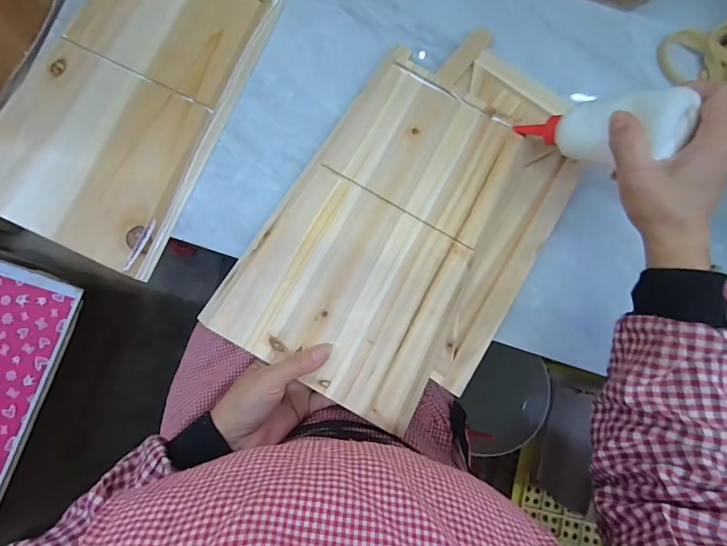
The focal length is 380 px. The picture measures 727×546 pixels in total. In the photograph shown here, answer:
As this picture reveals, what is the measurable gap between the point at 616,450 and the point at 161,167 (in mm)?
512

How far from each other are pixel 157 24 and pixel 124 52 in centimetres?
5.0

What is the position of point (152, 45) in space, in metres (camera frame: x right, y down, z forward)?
(-0.241, -0.260, 0.437)

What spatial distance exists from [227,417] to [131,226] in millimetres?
225

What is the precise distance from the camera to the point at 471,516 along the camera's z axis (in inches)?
8.62

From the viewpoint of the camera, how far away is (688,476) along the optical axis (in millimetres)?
270

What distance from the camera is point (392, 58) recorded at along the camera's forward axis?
437 mm

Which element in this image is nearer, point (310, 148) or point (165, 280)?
point (310, 148)

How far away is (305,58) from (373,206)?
214 millimetres

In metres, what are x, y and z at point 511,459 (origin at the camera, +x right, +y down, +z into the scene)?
(0.329, 0.415, 0.855)

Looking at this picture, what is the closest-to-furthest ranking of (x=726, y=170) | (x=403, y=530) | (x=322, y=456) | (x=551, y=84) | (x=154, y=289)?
(x=403, y=530) → (x=322, y=456) → (x=726, y=170) → (x=551, y=84) → (x=154, y=289)

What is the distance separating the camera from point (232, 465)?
8.90 inches

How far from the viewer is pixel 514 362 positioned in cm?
76.0

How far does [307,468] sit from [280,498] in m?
0.03

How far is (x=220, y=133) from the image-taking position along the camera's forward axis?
43.8 centimetres

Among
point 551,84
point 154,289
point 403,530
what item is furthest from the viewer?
point 154,289

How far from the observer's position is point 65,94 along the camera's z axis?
41.4 cm

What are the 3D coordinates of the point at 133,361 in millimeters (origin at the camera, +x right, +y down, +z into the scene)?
(-658, 253, 1094)

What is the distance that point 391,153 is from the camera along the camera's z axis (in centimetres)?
41.4

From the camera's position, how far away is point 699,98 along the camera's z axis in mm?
298

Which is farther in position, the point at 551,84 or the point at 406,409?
the point at 551,84

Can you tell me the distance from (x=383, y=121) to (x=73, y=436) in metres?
1.16

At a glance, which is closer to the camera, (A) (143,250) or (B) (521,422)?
(A) (143,250)
